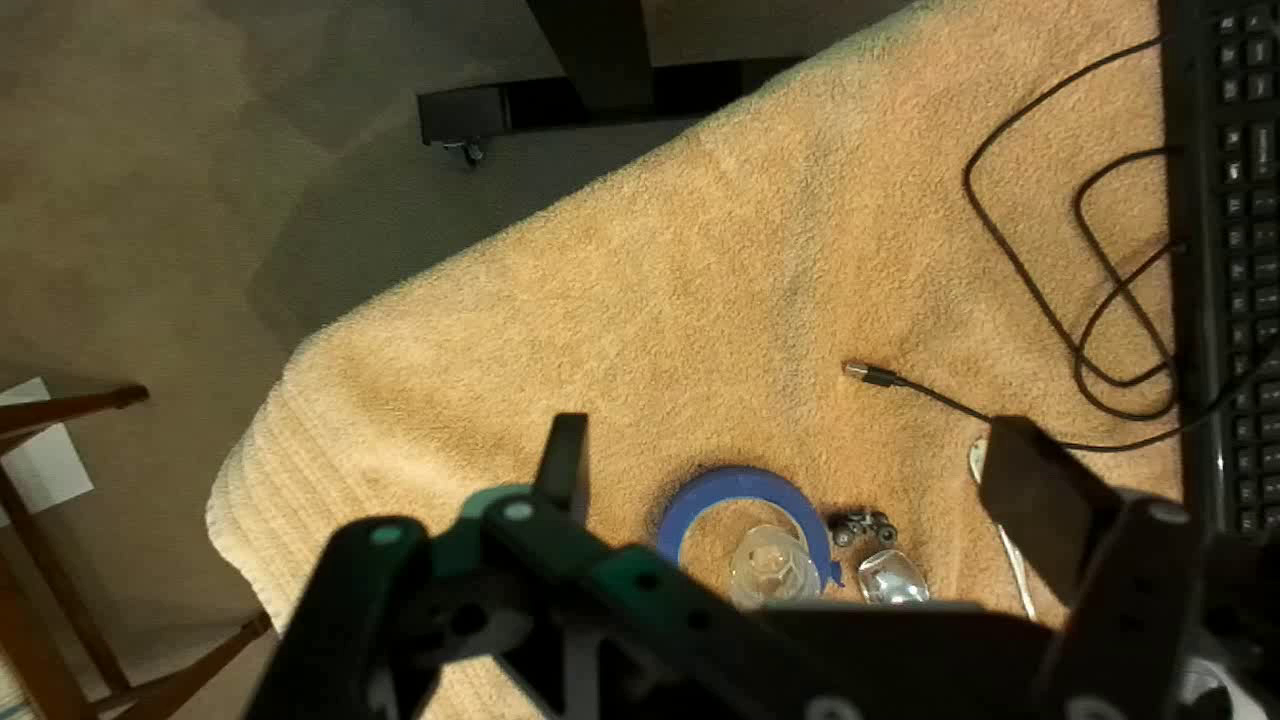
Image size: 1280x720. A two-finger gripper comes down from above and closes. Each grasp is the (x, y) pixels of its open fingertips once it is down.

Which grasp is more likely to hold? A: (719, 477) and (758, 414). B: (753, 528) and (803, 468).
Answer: B

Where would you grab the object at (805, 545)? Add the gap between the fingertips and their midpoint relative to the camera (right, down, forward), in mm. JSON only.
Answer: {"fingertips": [[748, 535], [804, 470]], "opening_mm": 55, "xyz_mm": [83, 89, 464]}

